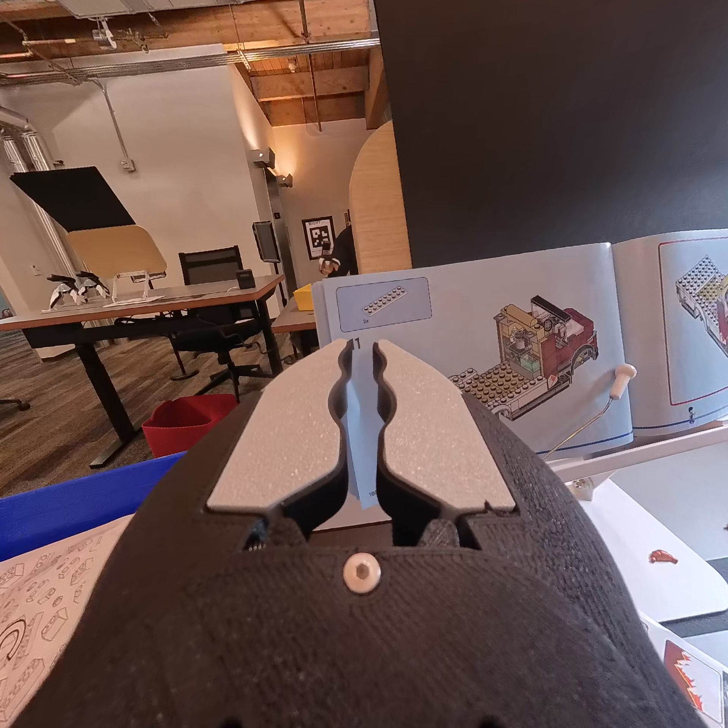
Operator: Find out if the open instruction booklet located at (x=493, y=315) is farther than 0.3 m from the camera
1: Yes 2: No
Robot: 2: No
Operator: Depth estimate for the printed sheet located at (x=39, y=591), please.
1: 0.471 m 2: 1.617 m 3: 0.872 m 4: 0.254 m
Robot: 4: 0.254 m
Operator: Distance from camera: which is greater, the point at (x=558, y=211) or the point at (x=226, y=404)?
1: the point at (x=226, y=404) 2: the point at (x=558, y=211)
Robot: 1: the point at (x=226, y=404)
Operator: How far back from the lens is the point at (x=13, y=30)?
1: 1.625 m 2: 2.631 m
Robot: 2: 2.631 m
Operator: Who's closer to the camera, the point at (x=379, y=544) or the point at (x=172, y=339)?
1: the point at (x=172, y=339) 2: the point at (x=379, y=544)
Robot: 2: the point at (x=379, y=544)
Operator: How much distance separates the camera from the point at (x=505, y=76)?
1: 0.182 m 2: 0.122 m
Robot: 1: 0.182 m
Operator: what depth is the point at (x=36, y=291) at
1: 3.562 m 2: 2.177 m
Robot: 1: 3.562 m
